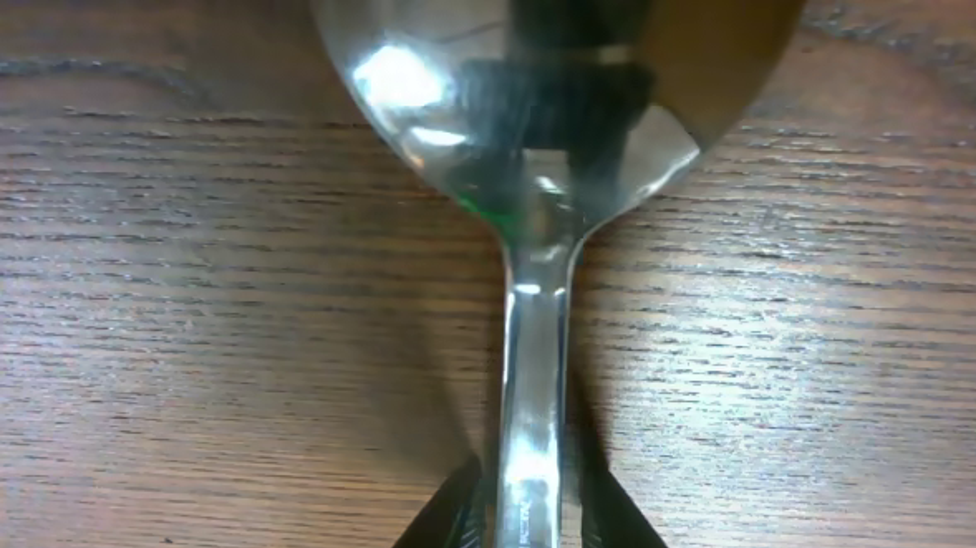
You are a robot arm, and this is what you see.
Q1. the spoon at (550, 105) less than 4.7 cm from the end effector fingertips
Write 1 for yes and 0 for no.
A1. 0

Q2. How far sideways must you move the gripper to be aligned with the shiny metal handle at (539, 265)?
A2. 0.2 cm right.

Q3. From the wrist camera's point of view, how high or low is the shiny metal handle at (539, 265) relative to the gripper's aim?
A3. Just 4.5 cm up.

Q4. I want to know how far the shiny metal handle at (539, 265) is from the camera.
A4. It's about 7.0 cm away.

